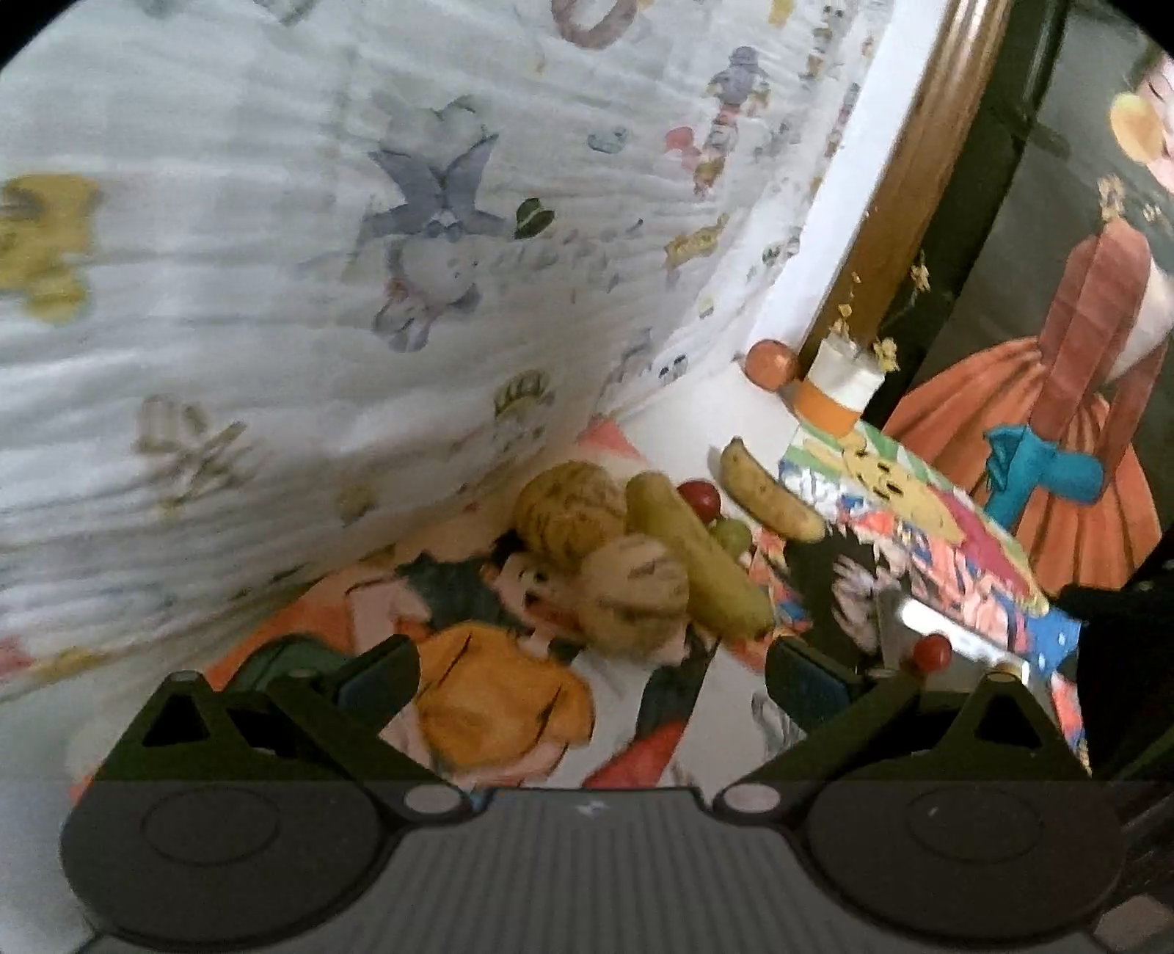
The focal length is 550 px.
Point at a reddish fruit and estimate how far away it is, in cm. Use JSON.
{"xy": [706, 498], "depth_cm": 33.2}
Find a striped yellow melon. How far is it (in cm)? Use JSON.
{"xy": [569, 511], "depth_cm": 24.5}
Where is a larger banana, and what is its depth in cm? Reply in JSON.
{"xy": [764, 498], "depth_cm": 36.8}
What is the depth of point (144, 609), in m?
0.115
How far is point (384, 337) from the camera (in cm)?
13.8
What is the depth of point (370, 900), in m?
0.040
